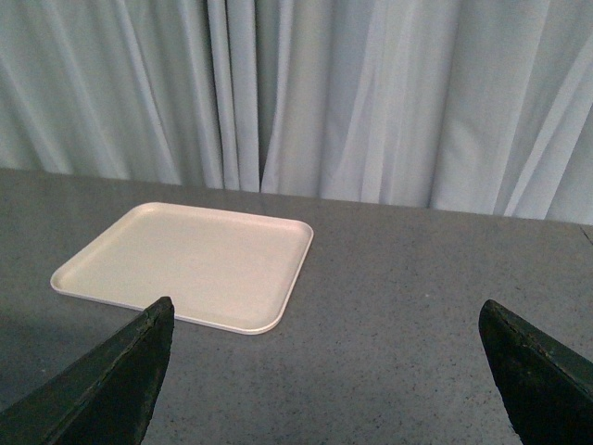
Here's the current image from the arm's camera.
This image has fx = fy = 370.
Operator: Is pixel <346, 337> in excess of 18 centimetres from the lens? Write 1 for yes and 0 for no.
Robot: 1
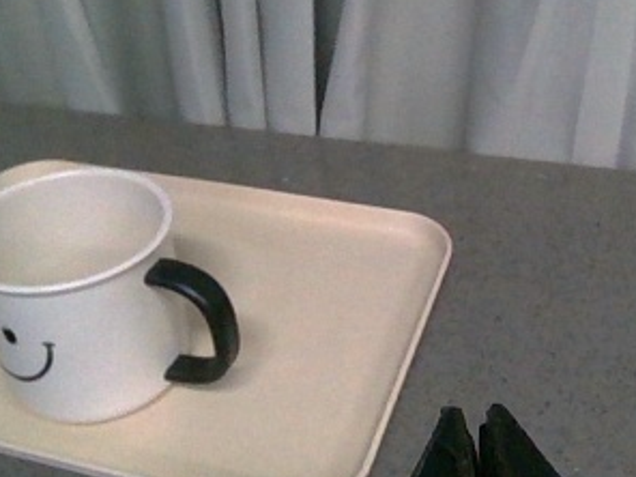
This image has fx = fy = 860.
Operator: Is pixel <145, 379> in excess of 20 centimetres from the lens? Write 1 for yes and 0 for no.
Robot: 1
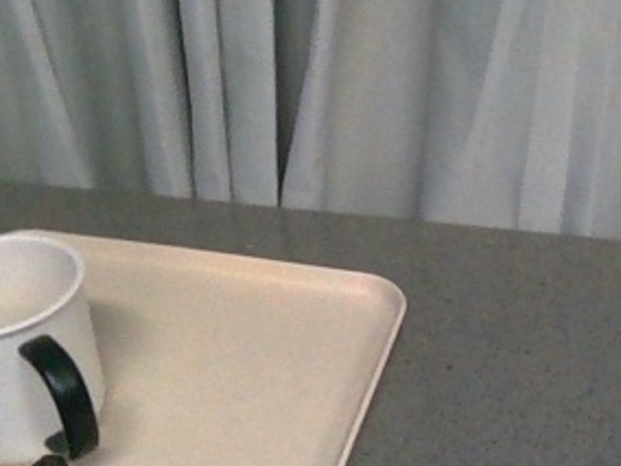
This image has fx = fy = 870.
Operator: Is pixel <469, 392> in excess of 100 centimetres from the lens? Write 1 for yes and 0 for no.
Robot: 0
